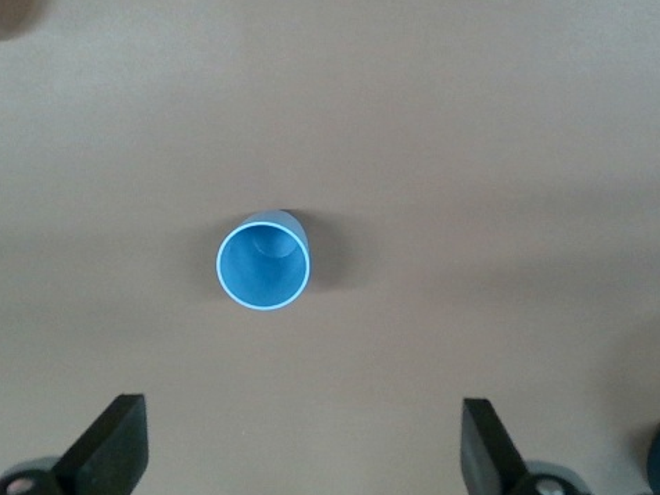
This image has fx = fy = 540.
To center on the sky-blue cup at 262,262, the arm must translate left.
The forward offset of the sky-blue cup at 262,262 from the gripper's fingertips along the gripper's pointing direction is thirty-seven centimetres.
